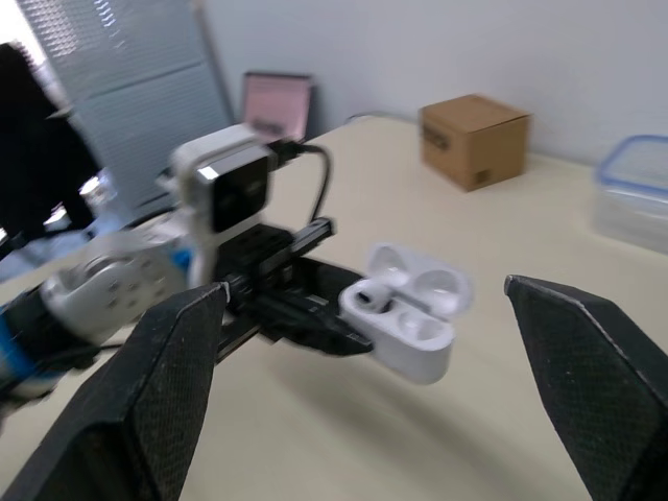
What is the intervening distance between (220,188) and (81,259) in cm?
12.4

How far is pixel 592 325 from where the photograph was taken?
2.76 inches

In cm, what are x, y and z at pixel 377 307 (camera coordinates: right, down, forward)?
(1.7, 2.3, 16.6)

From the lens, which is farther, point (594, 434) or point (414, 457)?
point (414, 457)

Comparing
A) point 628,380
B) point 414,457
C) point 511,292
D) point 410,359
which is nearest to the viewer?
point 628,380

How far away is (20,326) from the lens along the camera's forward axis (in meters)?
0.240

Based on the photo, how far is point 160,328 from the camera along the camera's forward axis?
0.235ft

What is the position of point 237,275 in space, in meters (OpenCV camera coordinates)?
(-0.052, 0.013, 0.218)

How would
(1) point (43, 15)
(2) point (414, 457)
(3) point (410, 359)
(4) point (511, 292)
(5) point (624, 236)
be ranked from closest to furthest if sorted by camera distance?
1. (4) point (511, 292)
2. (3) point (410, 359)
3. (2) point (414, 457)
4. (5) point (624, 236)
5. (1) point (43, 15)

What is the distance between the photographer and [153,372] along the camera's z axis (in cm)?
6.3

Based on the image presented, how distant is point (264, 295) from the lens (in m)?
0.220

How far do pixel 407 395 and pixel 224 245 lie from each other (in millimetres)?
211

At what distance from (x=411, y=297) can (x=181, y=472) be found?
0.358ft

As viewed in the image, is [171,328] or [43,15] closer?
[171,328]

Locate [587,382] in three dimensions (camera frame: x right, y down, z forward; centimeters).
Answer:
(4.4, 2.3, 7.1)

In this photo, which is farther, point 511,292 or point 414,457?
point 414,457

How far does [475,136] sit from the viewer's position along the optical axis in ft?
1.883

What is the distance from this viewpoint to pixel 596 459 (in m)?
0.069

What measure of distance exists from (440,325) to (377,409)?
21.2cm

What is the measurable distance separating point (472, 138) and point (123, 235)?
1.572 ft

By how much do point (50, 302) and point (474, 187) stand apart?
0.553 metres

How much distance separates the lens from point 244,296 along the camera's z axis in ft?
0.720

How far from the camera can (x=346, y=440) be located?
320 millimetres
